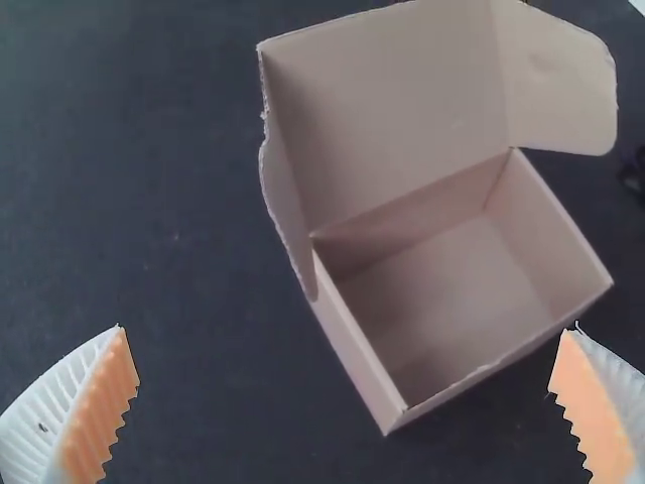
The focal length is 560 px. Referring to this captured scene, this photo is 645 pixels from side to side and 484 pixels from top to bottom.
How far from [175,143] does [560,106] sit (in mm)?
339

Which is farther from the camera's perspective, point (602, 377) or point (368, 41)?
point (368, 41)

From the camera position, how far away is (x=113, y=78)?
0.529 m

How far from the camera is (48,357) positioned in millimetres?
386

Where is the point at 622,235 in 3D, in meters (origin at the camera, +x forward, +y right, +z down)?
(0.467, 0.260, -0.016)

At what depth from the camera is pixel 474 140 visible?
1.207 feet

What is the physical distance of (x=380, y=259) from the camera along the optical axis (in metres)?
0.434

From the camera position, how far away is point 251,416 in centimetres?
38.0

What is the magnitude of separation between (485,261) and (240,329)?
0.663 feet

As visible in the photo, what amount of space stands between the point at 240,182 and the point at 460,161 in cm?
19.7

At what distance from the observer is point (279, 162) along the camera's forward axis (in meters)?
0.272

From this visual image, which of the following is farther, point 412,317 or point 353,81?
point 412,317

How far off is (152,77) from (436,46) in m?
0.341

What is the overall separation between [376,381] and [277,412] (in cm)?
10.4

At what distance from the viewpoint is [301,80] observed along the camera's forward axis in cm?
29.2

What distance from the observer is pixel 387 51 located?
30.6 cm

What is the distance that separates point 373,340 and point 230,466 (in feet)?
0.467

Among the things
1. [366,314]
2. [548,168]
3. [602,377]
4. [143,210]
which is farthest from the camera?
[548,168]

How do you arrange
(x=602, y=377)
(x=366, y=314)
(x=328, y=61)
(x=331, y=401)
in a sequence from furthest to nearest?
1. (x=366, y=314)
2. (x=331, y=401)
3. (x=328, y=61)
4. (x=602, y=377)

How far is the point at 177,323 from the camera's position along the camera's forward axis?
1.343 feet

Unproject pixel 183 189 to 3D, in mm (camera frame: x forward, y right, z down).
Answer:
(465, -143, -55)

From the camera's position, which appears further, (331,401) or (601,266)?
(331,401)

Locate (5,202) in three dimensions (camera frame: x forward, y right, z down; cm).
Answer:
(45.2, -34.2, -5.0)
